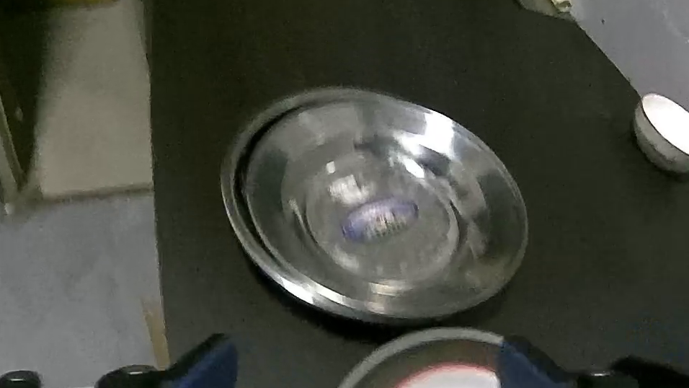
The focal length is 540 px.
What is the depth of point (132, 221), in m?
1.121
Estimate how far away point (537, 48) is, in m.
0.518
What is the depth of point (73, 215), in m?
1.089
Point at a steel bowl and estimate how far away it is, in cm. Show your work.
Location: (370, 205)
Edge pixels: (226, 163), (523, 254)
Apparent size = √((523 - 226)² + (254 - 163)²) = 311 px
Physical size ≈ 16.6 cm
Distance = focal length · physical size / apparent size = 540 · 16.6 / 311 = 28.8 cm
